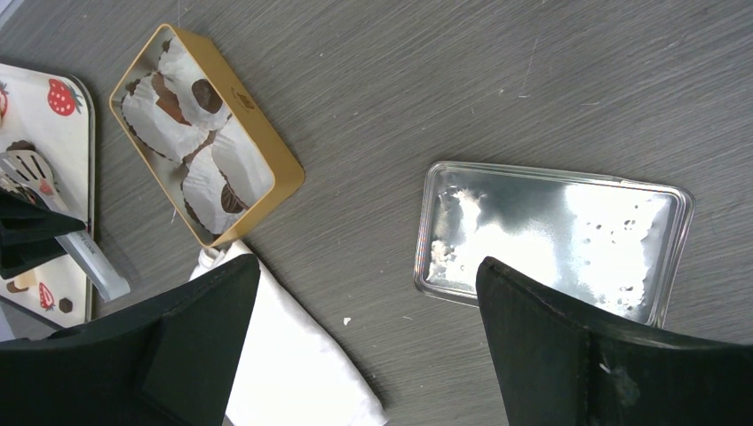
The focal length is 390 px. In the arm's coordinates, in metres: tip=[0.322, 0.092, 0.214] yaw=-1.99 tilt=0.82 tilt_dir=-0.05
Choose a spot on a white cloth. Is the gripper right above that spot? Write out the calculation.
White cloth: pixel (299, 385)
Where the gripper would land: (452, 211)
Error right in the picture ≈ -0.152 m
Error up in the picture ≈ -0.186 m
Picture right, in the arm's axes = (cos(yaw), sin(yaw)) = (cos(-1.99), sin(-1.99)) = (-0.407, -0.913)
Picture up, in the arm's axes = (-sin(yaw), cos(yaw)) = (0.913, -0.407)
Move = error right * picture right + error up * picture up = -0.152 * (-0.407, -0.913) + (-0.186) * (0.913, -0.407) = (-0.108, 0.214) m
Goal = tip + move = (0.322, 0.092) + (-0.108, 0.214) = (0.214, 0.306) m
Distance to move = sqrt((-0.108)^2 + 0.214^2) = 0.240 m
Lined up (within 0.02 m)? 0.240 >= 0.02, so no
